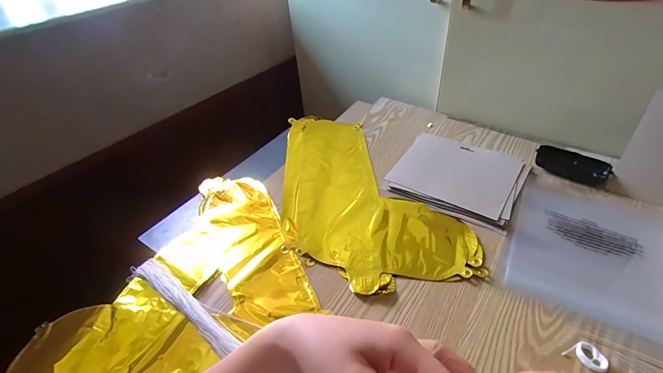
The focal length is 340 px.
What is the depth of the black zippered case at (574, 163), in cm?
59.1
